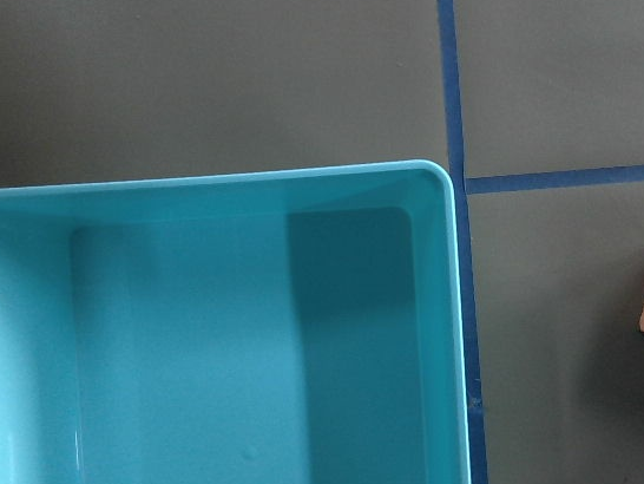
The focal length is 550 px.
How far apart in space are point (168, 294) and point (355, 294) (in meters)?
0.120

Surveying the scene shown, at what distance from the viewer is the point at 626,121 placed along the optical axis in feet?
1.101

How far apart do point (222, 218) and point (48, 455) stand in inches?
7.06

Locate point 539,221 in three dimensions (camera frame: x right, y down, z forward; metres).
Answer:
(0.136, -0.013, 0.338)

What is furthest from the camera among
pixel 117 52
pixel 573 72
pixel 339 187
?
pixel 117 52

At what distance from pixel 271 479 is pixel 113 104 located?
26.2 centimetres

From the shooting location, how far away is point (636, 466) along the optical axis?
0.329 m

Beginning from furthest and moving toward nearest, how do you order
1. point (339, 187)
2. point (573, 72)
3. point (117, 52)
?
point (117, 52) → point (573, 72) → point (339, 187)

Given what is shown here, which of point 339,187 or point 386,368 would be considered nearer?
point 339,187

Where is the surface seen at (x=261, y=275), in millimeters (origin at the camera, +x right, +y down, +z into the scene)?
(-39, 21, 350)

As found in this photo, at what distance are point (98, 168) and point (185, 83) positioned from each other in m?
0.079

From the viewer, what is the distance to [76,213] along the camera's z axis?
312 mm

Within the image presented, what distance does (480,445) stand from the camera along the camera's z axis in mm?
338

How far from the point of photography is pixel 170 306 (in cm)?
35.4

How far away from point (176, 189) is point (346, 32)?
6.39 inches

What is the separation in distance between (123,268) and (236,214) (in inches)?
3.23

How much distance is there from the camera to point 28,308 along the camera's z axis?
1.073ft

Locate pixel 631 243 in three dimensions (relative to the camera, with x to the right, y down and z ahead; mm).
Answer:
(191, 1, 333)

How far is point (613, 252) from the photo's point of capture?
13.15 inches

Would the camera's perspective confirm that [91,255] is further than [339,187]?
Yes

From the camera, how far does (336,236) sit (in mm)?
347

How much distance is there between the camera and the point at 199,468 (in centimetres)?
35.0

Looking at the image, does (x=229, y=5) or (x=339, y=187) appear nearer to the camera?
(x=339, y=187)
